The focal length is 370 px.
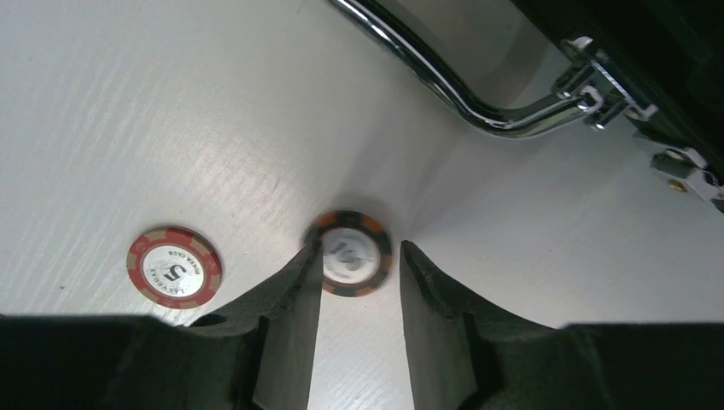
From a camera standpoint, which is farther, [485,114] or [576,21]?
[485,114]

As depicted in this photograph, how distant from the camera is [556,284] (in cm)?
16.6

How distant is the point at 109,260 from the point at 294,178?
0.303ft

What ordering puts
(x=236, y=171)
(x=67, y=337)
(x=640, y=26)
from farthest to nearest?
1. (x=236, y=171)
2. (x=640, y=26)
3. (x=67, y=337)

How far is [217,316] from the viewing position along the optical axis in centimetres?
7.4

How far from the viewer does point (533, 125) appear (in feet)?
0.39

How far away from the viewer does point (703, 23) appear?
0.09 meters

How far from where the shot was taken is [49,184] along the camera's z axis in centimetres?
14.6

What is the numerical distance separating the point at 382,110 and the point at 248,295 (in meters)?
0.08

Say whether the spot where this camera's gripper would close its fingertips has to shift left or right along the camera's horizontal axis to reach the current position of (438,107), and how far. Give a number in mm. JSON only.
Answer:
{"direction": "right", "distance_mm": 29}

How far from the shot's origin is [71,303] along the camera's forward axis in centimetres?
16.9

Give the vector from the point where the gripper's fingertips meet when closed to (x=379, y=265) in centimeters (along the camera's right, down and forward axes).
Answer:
(0.8, 0.9, 0.7)

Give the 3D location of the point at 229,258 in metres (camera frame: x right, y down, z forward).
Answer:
(-0.059, 0.023, 0.160)

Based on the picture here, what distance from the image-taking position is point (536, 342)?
0.04 meters

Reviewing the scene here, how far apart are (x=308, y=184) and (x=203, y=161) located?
0.136 ft

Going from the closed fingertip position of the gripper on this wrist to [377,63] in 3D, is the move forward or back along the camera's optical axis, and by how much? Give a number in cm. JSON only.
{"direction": "back", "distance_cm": 2.0}

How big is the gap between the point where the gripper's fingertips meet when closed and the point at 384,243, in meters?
0.01

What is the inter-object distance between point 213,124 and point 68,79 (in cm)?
5.2

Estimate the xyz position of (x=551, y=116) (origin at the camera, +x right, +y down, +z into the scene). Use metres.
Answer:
(0.058, -0.028, 0.114)

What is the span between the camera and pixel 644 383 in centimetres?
3.0

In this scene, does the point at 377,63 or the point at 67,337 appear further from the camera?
the point at 377,63

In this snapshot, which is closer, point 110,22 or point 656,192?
point 110,22

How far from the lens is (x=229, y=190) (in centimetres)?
14.8

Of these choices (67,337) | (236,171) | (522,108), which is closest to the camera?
(67,337)

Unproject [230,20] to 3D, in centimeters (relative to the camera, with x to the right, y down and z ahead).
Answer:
(-4.6, -6.2, 12.4)

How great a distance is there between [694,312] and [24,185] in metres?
0.30

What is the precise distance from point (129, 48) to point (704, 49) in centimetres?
17.1
